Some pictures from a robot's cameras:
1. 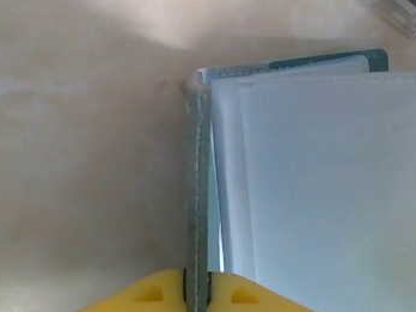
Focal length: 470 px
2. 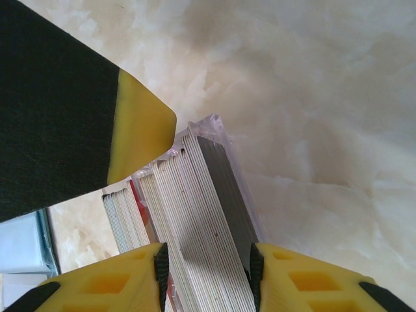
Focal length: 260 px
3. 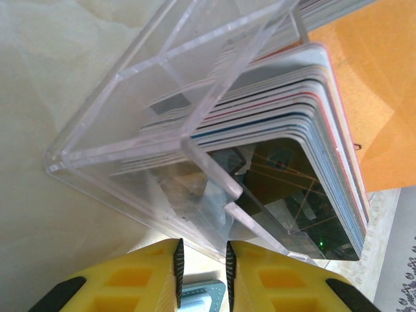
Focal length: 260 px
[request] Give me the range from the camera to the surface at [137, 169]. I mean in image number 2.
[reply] Roughly 3.4 in
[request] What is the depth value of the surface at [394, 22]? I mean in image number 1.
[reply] Roughly 7.6 in
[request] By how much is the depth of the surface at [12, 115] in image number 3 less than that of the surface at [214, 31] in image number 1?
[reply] 3.4 in
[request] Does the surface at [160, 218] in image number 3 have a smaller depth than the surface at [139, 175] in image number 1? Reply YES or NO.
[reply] YES
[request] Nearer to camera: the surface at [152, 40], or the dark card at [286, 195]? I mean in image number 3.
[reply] The dark card at [286, 195]
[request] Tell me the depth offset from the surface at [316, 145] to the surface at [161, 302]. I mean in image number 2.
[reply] Roughly -2.5 in
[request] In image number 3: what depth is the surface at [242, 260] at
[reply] Roughly 2.9 in
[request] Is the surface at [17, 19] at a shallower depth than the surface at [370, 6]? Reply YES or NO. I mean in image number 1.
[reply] YES
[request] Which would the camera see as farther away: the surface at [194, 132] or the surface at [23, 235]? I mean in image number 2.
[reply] The surface at [23, 235]
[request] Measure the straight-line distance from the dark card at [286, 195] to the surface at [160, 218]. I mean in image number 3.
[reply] Roughly 2.2 in
